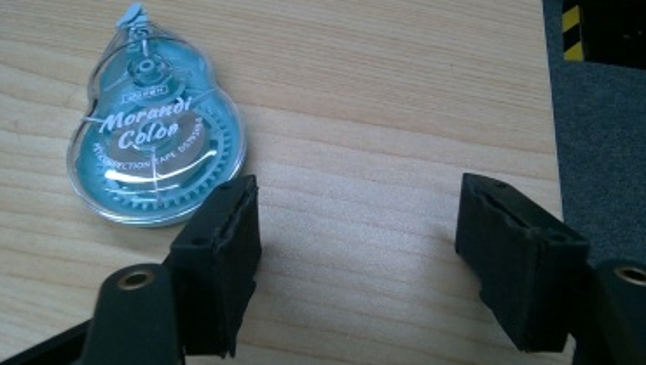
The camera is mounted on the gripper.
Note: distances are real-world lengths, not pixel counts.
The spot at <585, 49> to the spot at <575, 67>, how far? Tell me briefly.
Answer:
Roughly 6.8 centimeters in a straight line.
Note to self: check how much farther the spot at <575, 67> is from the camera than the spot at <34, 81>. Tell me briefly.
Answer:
Approximately 92.4 centimeters.
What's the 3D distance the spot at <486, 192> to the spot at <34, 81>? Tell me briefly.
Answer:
Close to 16.4 centimeters.
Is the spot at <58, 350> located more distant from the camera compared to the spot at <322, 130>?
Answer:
Nope
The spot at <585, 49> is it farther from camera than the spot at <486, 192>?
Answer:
Yep
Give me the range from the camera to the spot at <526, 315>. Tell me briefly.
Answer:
About 6.8 centimeters.
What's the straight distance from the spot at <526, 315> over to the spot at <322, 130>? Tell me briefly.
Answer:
roughly 8.4 centimeters
